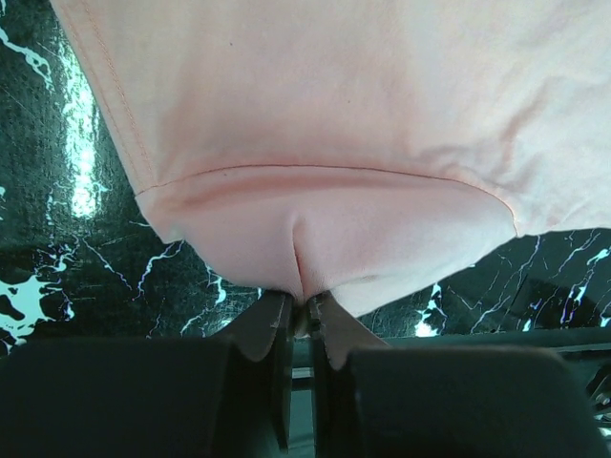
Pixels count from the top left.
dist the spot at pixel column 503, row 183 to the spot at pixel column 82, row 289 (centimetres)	24.8
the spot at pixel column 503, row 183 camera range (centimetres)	23.1
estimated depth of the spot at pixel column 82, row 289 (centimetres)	18.8
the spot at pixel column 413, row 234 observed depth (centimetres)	20.6
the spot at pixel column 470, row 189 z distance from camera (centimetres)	22.3
